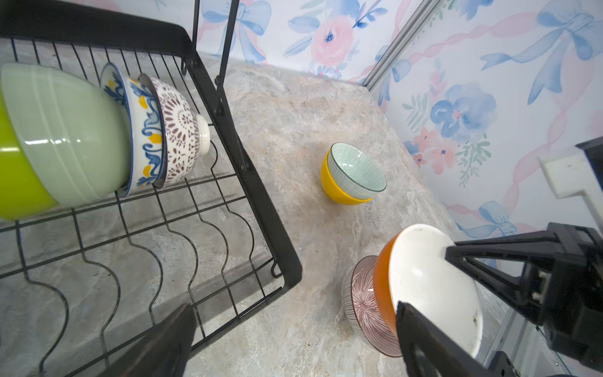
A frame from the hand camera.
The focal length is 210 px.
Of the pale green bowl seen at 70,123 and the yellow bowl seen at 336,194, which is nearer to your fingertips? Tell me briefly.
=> Closer one's the pale green bowl.
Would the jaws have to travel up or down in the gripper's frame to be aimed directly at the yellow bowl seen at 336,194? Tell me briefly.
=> The gripper should go down.
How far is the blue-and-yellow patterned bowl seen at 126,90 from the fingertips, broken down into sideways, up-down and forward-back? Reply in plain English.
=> 13.9 centimeters to the left, 7.9 centimeters up and 12.6 centimeters forward in the gripper frame.
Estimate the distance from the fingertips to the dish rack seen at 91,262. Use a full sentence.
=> The fingertips are 22.7 centimeters from the dish rack seen at 91,262.
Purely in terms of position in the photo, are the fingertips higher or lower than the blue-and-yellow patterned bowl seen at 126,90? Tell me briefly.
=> In the photo, the fingertips appear lower than the blue-and-yellow patterned bowl seen at 126,90.
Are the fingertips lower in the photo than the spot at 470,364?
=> No.
